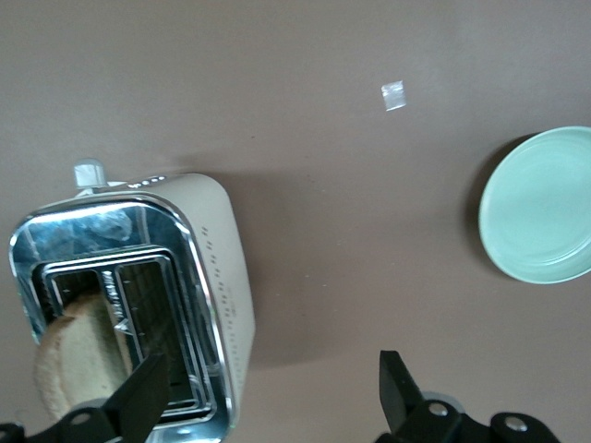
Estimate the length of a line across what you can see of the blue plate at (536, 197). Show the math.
Physical size ≈ 18.8 cm
Edge pixels: (535, 137), (535, 282)
Size in the image = 282 - 137 = 145 px
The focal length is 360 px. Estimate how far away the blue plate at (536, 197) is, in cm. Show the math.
Distance = focal length × physical size / size in the image = 360 × 18.8 / 145 = 46.7 cm
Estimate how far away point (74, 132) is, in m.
0.426
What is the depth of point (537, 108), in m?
0.433
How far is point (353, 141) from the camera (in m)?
0.437
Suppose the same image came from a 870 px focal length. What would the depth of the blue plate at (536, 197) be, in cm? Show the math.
Distance = focal length × physical size / size in the image = 870 × 18.8 / 145 = 112.8 cm
